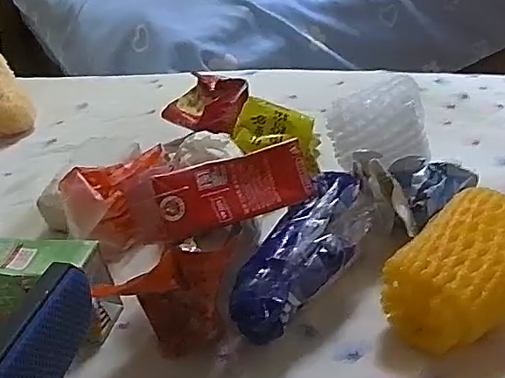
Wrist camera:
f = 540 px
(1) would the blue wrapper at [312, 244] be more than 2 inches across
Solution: no
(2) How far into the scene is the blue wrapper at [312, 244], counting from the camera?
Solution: 9.9 inches
